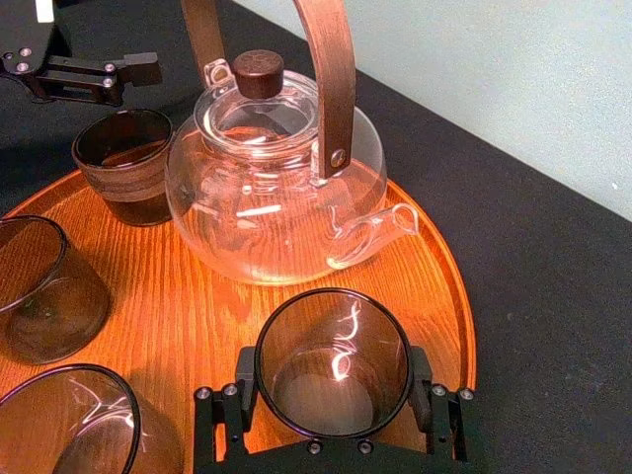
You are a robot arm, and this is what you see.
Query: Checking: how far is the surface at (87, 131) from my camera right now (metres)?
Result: 0.28 m
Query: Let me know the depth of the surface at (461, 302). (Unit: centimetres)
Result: 23 cm
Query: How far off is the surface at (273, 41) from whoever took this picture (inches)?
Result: 20 in
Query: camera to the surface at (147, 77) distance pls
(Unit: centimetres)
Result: 24 cm
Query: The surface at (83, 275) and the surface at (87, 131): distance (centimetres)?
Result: 12 cm
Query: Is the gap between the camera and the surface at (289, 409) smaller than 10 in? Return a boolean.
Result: true
